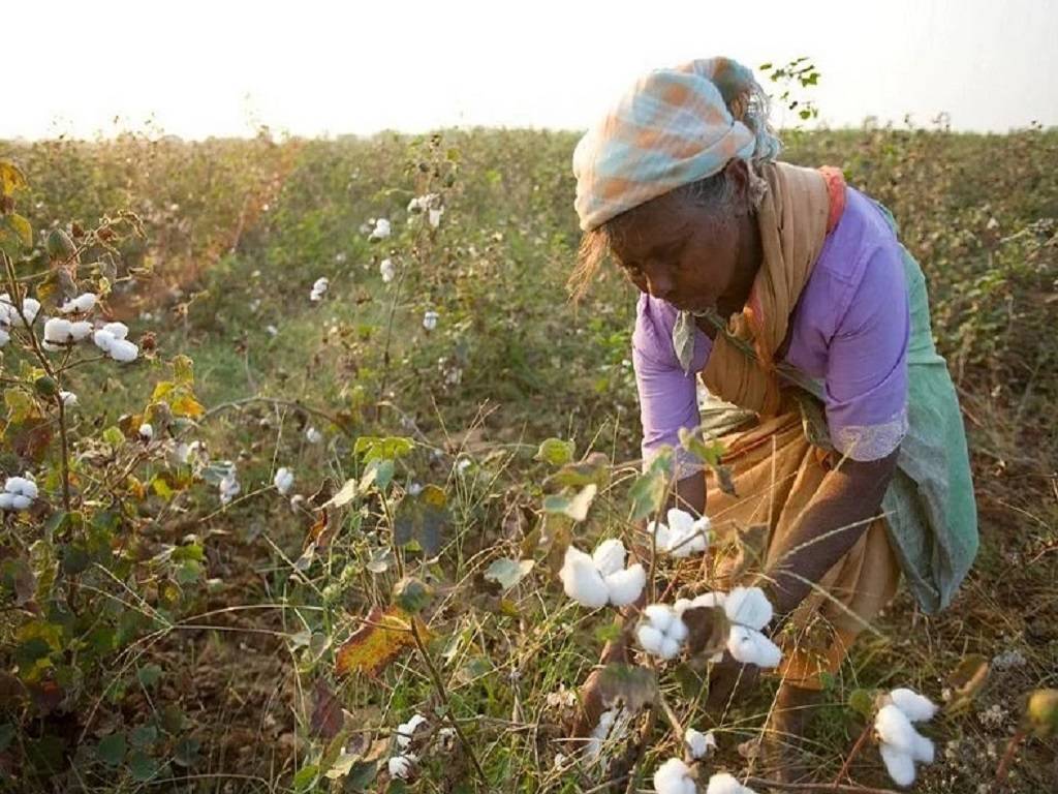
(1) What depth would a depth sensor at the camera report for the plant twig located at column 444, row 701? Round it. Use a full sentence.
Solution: The plant twig located at column 444, row 701 has a depth from the camera of 140 cm.
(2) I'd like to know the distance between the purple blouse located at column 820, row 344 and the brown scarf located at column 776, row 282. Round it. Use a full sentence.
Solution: distance from the purple blouse located at column 820, row 344 to the brown scarf located at column 776, row 282 is roughly 12 cm
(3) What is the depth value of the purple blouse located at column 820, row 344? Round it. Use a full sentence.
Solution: The camera's distance to the purple blouse located at column 820, row 344 comes out to 170 cm.
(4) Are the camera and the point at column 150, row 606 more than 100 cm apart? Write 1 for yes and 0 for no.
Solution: 1
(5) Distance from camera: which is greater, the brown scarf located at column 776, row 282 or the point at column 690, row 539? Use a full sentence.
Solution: Of the brown scarf located at column 776, row 282 and the point at column 690, row 539, the one with the larger depth is the brown scarf located at column 776, row 282.
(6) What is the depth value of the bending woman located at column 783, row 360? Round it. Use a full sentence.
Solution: In camera coordinates, the bending woman located at column 783, row 360 has a depth of 177 cm.
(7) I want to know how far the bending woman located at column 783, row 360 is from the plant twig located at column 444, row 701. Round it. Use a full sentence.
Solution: The actual distance between the bending woman located at column 783, row 360 and the plant twig located at column 444, row 701 is close to 64 cm.
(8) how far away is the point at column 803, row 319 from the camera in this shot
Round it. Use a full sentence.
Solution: The distance between the lens and the point at column 803, row 319 is 167 cm.
